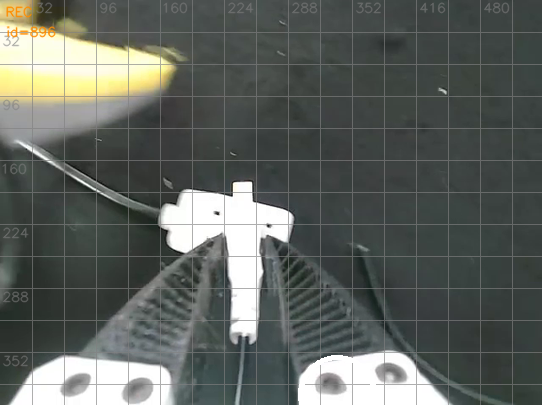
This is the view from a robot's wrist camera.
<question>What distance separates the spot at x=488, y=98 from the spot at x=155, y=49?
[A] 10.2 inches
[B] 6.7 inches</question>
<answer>B</answer>
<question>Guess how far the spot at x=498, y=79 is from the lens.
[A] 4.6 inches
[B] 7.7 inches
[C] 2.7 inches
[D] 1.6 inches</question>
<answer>B</answer>
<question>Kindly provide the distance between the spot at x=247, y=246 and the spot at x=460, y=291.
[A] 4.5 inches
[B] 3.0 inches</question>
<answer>A</answer>
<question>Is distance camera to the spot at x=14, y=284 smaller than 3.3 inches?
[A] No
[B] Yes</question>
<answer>A</answer>
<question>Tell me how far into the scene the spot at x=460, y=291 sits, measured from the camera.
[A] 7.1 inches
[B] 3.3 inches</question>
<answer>A</answer>
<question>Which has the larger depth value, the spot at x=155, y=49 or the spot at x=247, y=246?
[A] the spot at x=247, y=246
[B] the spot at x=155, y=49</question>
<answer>B</answer>
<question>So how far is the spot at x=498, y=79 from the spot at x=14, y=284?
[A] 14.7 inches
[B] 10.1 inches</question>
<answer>B</answer>
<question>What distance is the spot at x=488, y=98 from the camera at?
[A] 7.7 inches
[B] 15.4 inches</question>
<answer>A</answer>
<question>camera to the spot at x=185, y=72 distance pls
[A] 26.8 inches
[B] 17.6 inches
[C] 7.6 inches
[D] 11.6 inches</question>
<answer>C</answer>
